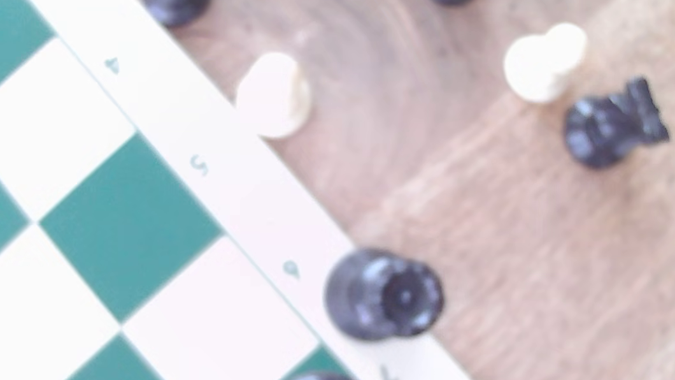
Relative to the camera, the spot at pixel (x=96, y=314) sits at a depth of 194 millimeters.
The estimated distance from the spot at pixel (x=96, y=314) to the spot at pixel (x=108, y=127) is 49 millimeters.
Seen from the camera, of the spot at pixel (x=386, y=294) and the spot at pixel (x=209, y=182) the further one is the spot at pixel (x=209, y=182).
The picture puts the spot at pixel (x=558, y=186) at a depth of 212 millimeters.
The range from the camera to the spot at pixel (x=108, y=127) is 201 millimeters.
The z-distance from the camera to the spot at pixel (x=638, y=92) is 181 millimeters.
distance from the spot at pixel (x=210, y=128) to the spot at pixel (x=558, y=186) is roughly 96 millimeters
